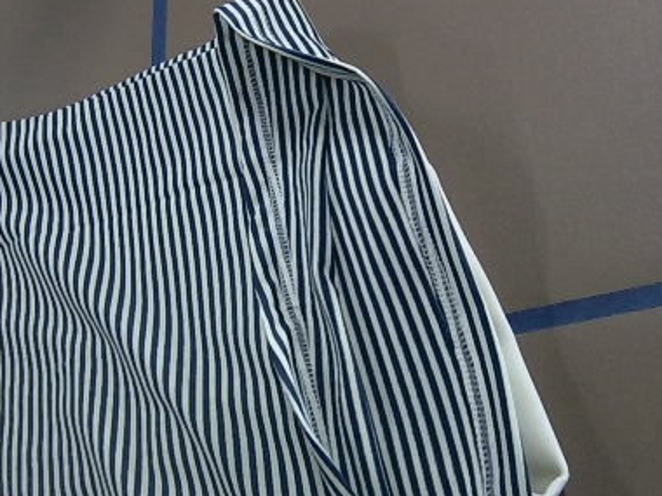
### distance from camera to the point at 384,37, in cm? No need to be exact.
43

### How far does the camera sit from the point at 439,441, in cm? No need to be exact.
32

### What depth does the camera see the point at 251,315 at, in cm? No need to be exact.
39

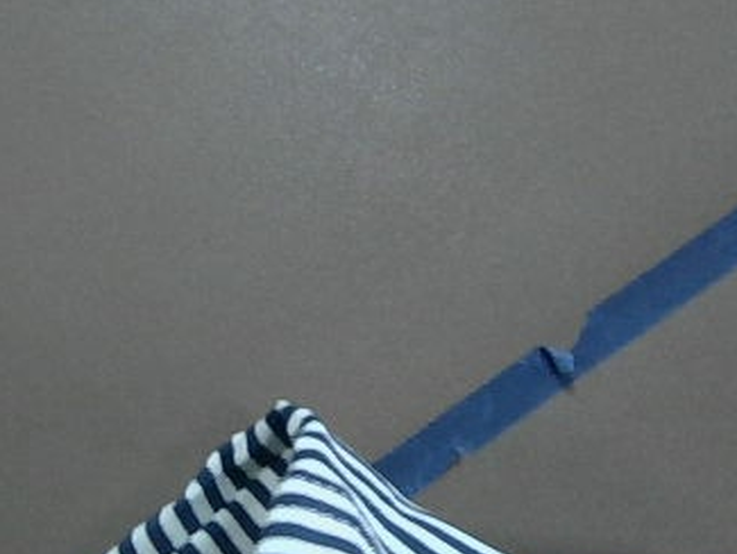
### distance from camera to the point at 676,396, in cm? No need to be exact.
21

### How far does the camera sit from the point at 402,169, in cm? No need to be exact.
23

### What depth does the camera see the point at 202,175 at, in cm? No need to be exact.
23

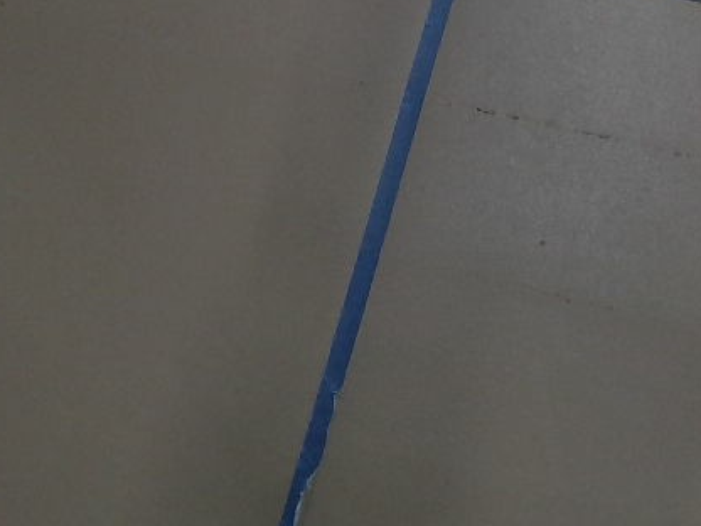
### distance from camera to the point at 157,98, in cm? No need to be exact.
39

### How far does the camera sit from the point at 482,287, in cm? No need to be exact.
35

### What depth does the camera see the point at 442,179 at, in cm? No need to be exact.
37

